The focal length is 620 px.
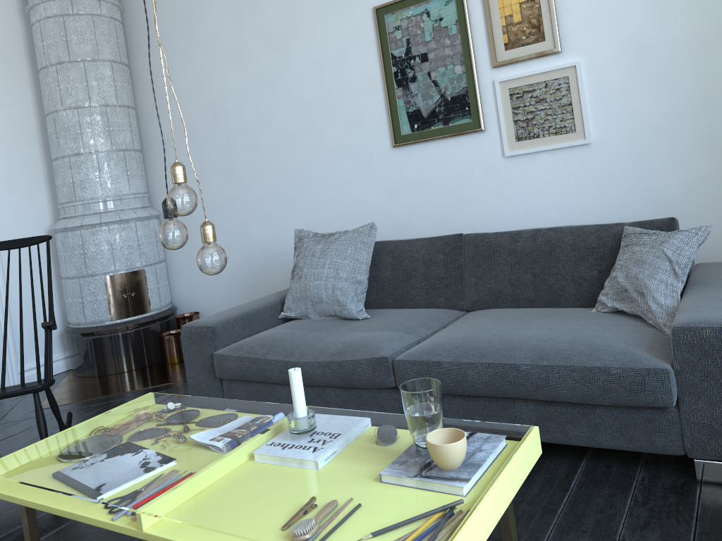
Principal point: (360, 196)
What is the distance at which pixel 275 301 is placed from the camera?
3.29m

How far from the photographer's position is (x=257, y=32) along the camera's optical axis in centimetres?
405

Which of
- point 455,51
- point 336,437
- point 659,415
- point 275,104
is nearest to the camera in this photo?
point 659,415

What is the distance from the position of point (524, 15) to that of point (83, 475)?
28.1 ft

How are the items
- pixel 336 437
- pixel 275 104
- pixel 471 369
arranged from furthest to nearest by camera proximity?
pixel 336 437 → pixel 275 104 → pixel 471 369

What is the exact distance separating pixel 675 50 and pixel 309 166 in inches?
83.9

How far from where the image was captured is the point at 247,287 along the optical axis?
4305 mm

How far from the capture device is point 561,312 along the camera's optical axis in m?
2.60

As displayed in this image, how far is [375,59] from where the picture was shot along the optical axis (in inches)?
142

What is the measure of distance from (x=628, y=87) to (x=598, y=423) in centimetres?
162

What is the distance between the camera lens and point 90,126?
4.23 m

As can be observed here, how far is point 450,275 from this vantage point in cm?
303

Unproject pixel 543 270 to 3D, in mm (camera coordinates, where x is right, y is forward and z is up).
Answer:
(810, 2758, -330)

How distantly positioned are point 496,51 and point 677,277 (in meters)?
1.51

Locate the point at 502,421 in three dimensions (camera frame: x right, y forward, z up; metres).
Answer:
(0.49, 2.16, -0.78)

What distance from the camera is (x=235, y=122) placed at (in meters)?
4.22

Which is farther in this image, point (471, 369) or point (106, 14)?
point (106, 14)

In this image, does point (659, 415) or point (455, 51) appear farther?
point (455, 51)

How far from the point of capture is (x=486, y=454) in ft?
35.1

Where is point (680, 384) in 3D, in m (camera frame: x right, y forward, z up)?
(0.95, 1.85, -0.56)

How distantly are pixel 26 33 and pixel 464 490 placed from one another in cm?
942

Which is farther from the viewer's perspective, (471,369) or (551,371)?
(471,369)

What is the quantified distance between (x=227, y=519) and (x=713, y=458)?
908 cm
